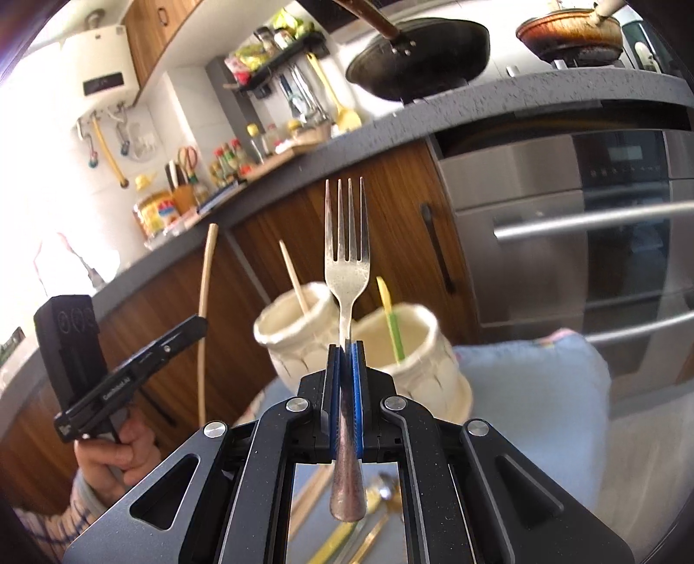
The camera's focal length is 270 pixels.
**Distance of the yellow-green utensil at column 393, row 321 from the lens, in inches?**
9.0

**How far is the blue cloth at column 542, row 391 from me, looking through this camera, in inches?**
7.8

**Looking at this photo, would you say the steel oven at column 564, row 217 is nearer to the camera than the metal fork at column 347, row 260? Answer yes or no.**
no

